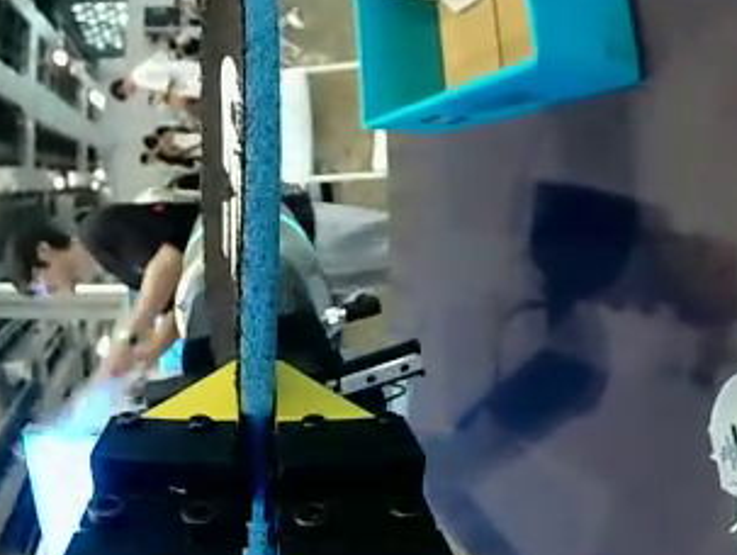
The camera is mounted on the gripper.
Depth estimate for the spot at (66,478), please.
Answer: 174.8 cm
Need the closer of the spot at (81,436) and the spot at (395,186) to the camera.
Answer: the spot at (395,186)
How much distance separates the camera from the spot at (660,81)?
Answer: 38.1 cm
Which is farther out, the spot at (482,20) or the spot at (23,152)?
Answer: the spot at (23,152)
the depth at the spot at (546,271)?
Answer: 57.3 cm
